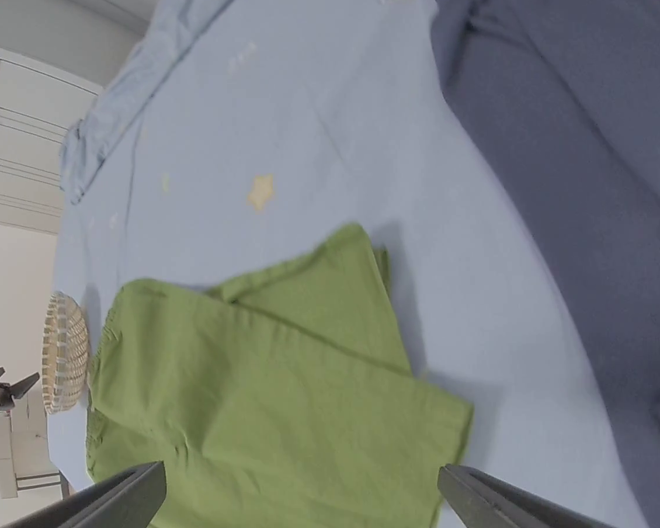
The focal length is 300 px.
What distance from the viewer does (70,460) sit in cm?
52.3

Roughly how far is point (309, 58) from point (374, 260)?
23.7 centimetres

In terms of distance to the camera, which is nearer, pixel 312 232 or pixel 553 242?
pixel 553 242

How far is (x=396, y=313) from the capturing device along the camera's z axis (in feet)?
0.582

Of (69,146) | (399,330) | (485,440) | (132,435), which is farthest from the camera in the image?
(69,146)

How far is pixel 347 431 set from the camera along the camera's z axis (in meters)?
0.165

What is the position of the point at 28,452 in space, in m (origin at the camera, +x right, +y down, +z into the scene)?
(-3.081, 1.788, 1.762)

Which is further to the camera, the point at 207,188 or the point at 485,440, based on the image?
the point at 207,188

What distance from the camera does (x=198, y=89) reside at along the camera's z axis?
1.374 feet

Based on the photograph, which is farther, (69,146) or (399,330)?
(69,146)

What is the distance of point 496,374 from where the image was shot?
0.457 ft

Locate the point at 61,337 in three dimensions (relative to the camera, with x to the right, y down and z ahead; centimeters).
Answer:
(-48.7, 11.4, 41.1)

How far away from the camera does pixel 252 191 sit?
10.97 inches

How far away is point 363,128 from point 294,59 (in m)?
0.149

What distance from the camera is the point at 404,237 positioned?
7.37 inches

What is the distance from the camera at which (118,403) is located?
10.08 inches

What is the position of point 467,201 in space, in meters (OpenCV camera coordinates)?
(0.079, -0.038, 0.171)

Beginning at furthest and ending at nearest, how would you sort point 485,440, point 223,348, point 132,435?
point 132,435
point 223,348
point 485,440

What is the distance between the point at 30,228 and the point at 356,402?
8.811ft

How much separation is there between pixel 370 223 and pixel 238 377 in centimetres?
14.9

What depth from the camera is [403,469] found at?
13.7cm

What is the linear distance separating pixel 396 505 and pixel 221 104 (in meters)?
0.443

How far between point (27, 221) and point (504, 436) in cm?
267.2
